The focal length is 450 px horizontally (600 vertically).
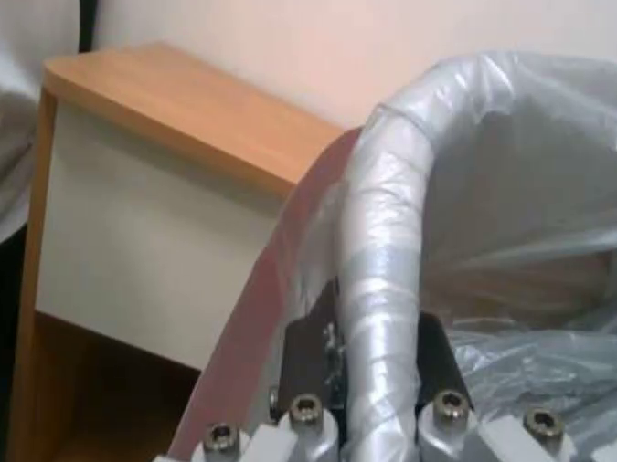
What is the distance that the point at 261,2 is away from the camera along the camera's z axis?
64.5cm

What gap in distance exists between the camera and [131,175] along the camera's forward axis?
37.2 centimetres

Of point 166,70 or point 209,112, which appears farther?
point 166,70

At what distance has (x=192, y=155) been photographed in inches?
14.12

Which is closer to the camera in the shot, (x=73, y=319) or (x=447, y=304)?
(x=447, y=304)

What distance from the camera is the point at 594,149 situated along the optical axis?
16.9cm

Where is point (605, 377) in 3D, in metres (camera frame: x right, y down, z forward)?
(0.141, 0.052, 0.202)

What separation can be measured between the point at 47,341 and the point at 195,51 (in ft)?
1.198

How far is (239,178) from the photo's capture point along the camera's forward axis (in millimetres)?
370

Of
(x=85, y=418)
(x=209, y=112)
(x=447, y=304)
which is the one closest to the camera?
(x=447, y=304)

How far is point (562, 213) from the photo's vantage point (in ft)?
0.608

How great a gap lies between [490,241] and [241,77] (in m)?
0.539

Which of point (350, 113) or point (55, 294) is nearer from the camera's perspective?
point (55, 294)

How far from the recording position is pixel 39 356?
17.03 inches

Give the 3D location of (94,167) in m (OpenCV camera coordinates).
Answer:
(-0.173, -0.038, 0.370)

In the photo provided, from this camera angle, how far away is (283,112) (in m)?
0.587

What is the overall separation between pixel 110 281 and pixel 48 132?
10.3cm

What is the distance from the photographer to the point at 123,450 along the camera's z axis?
0.593 m

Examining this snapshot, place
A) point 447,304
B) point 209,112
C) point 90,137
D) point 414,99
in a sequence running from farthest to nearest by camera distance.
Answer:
point 209,112, point 90,137, point 447,304, point 414,99

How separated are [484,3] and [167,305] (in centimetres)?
54.0

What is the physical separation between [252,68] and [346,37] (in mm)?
141

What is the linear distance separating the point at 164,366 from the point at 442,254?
2.112 ft

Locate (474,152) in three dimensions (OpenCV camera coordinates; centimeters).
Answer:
(6.1, -2.1, 16.2)
